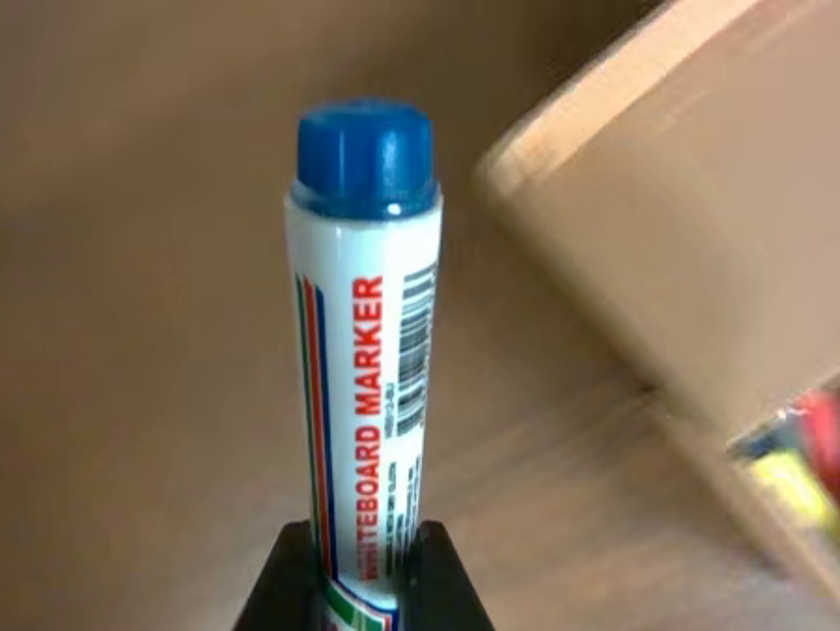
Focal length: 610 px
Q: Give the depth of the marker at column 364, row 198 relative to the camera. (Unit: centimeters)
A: 6 cm
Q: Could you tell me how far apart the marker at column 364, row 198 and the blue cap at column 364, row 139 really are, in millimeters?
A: 5 mm
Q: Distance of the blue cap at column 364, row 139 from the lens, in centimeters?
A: 6 cm
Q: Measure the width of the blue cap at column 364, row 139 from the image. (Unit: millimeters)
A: 13 mm
